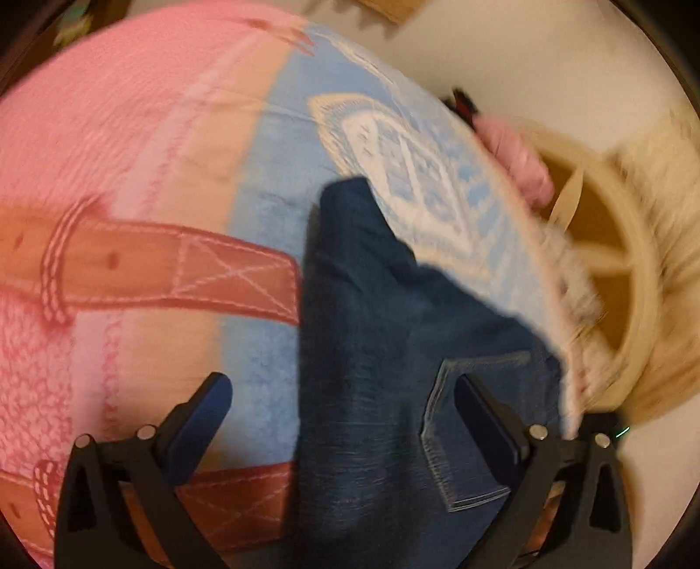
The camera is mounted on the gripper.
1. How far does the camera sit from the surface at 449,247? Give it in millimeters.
313 mm
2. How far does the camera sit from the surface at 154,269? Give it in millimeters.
96 mm
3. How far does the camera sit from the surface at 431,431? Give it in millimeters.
155 mm
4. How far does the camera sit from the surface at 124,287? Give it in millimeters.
84 mm
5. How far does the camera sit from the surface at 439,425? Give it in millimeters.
161 mm
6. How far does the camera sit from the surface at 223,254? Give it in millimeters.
124 mm
